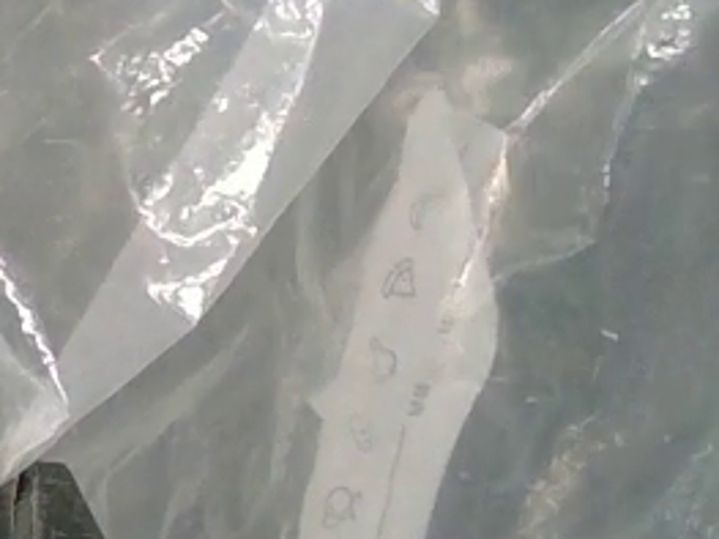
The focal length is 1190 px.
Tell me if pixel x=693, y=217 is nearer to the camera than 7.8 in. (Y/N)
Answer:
N
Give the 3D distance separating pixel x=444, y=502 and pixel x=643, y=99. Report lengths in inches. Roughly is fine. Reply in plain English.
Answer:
Going straight from pixel x=444, y=502 to pixel x=643, y=99 covers 5 in.
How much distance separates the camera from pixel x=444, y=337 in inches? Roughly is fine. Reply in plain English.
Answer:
The distance from the camera to pixel x=444, y=337 is 14 in.
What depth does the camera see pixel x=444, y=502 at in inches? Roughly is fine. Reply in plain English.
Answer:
In this image, the depth of pixel x=444, y=502 is roughly 14 in.
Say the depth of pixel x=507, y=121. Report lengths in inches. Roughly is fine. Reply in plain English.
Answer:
The distance from the camera to pixel x=507, y=121 is 14 in.
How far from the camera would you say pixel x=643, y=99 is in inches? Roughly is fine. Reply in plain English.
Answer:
From the look of it, pixel x=643, y=99 is 14 in from the camera.
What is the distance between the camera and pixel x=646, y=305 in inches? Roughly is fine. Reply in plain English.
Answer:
Pixel x=646, y=305 is at a depth of 14 in.
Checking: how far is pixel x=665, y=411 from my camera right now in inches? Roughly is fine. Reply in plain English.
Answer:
Seen from the camera, pixel x=665, y=411 lies at a depth of 13 in.
